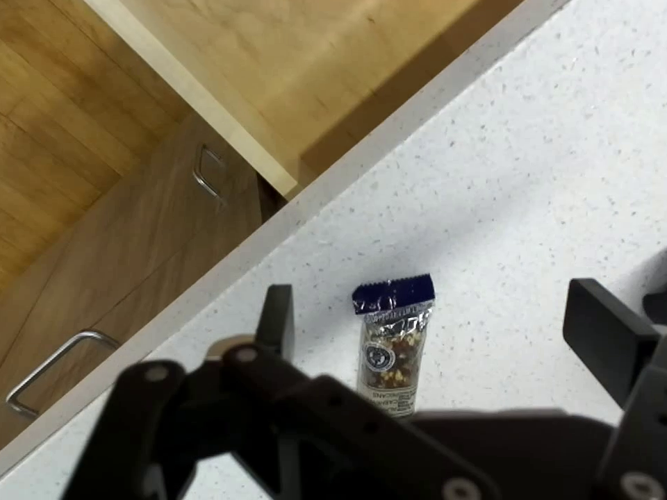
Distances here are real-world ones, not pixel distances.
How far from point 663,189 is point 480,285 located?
114mm

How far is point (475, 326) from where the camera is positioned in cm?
30.9

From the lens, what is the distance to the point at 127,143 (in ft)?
3.45

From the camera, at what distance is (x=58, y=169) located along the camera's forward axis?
3.458ft

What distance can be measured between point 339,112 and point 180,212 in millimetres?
244

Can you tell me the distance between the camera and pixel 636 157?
0.882 ft

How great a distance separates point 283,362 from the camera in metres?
0.11

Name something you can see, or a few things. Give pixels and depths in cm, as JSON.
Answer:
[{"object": "snack bar", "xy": [396, 347], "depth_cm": 28.2}]

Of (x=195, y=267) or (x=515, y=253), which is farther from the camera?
(x=195, y=267)

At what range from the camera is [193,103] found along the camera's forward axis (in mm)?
277

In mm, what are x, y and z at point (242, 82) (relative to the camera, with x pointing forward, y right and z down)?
(362, -65, -120)

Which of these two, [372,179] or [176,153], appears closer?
[372,179]

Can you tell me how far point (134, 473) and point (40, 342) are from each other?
1.954 ft

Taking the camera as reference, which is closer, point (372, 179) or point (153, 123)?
point (372, 179)

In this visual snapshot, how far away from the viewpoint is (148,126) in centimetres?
104.2

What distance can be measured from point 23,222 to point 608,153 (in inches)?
45.75

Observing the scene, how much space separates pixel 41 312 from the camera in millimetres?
686

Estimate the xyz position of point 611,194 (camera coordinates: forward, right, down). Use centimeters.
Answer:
(27.7, 15.2, -3.1)
